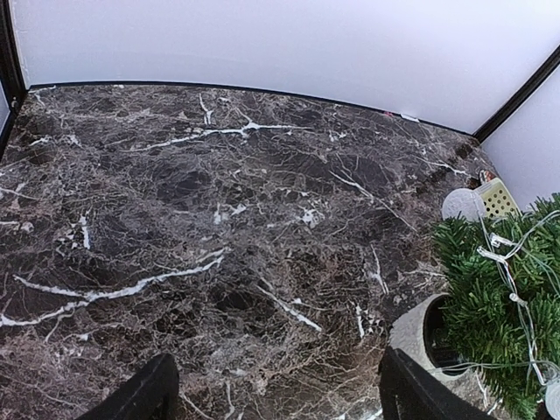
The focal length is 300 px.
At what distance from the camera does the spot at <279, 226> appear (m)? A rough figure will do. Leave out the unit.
0.36
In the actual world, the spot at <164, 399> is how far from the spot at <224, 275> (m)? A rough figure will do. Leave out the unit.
0.22
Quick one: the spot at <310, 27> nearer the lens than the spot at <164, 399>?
no
